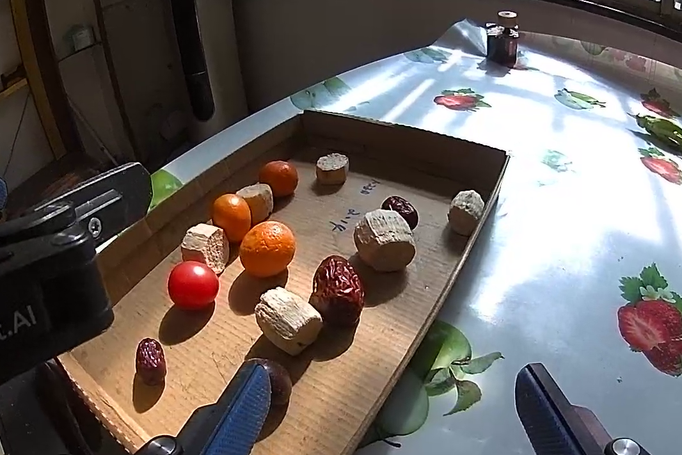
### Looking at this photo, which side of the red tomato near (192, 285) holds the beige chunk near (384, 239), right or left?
right

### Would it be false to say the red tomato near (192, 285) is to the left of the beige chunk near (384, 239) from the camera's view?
no

